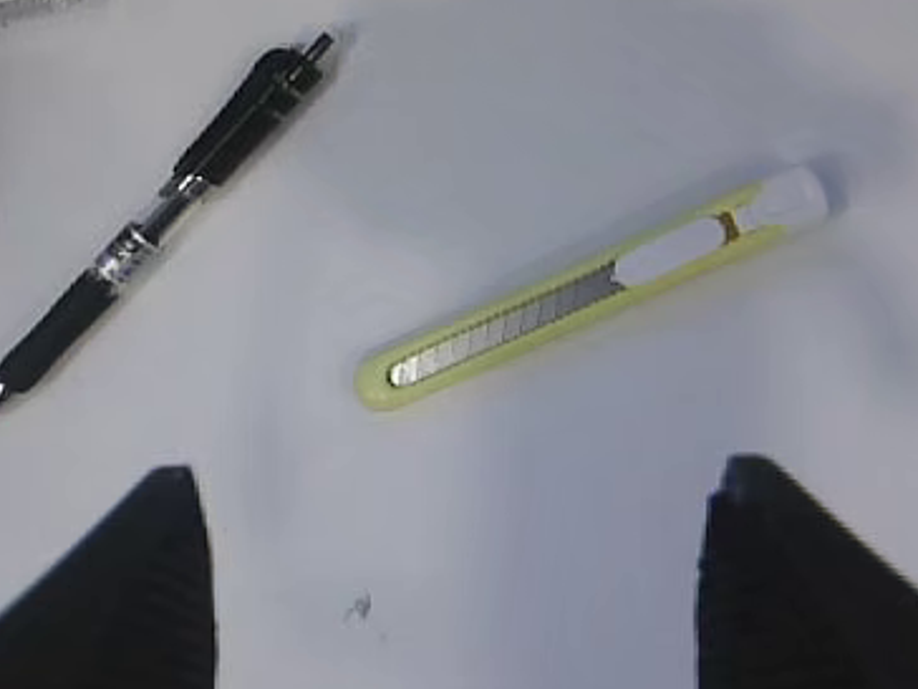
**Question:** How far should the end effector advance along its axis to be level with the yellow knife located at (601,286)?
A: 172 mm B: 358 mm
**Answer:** A: 172 mm

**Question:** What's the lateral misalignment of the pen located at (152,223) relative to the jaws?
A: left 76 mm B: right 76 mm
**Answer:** A: left 76 mm

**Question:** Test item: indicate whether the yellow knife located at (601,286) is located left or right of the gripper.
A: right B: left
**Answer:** A: right

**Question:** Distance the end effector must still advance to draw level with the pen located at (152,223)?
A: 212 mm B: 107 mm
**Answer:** A: 212 mm

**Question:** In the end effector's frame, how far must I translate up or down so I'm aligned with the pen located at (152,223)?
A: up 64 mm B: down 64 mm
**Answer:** B: down 64 mm

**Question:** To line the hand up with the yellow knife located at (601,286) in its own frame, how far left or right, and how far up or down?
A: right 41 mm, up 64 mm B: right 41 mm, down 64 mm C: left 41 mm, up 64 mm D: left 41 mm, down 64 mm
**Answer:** B: right 41 mm, down 64 mm

